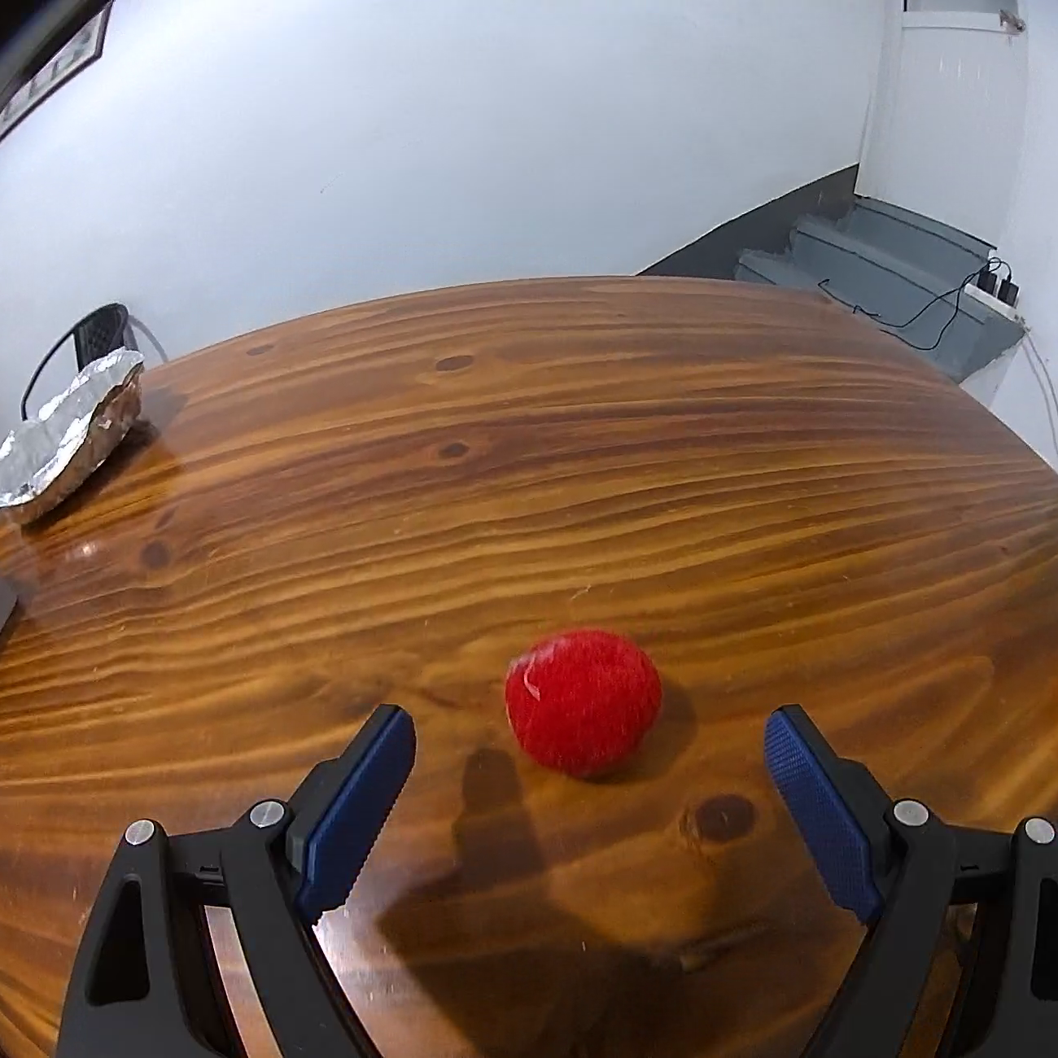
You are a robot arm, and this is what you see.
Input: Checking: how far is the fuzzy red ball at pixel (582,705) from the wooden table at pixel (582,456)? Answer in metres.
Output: 0.154 m
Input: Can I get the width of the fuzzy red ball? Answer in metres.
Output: 0.041 m
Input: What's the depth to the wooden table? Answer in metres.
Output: 0.243 m
